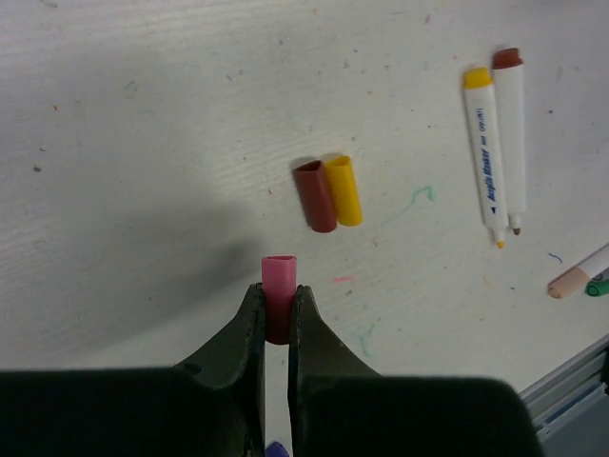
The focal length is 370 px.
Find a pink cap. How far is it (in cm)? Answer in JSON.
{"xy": [278, 267], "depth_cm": 12.8}
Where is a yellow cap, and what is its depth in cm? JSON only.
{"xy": [477, 78], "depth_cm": 17.5}
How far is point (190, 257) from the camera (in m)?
0.15
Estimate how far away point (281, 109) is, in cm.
14.7
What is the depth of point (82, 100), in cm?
11.8
